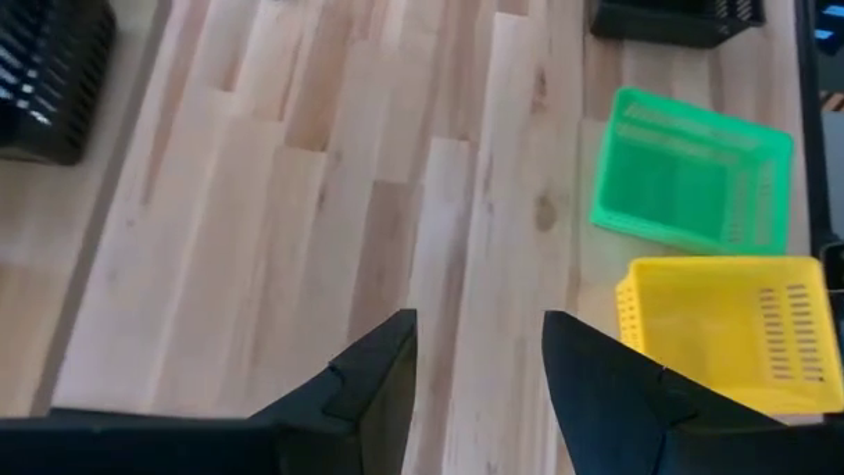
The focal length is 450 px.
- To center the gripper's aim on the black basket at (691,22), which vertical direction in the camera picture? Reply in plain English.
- To line up on the black basket at (691,22), the camera view shows the gripper should go up.
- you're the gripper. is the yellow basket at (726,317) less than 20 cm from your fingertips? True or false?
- False.
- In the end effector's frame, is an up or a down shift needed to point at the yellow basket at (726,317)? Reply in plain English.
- To aim directly at the yellow basket at (726,317), the end effector must shift, in its own frame, down.
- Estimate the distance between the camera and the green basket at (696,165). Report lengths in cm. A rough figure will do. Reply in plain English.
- The z-distance from the camera to the green basket at (696,165) is 42 cm.
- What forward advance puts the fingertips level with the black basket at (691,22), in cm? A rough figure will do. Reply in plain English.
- The axial distance from the jaws to the black basket at (691,22) is 37 cm.
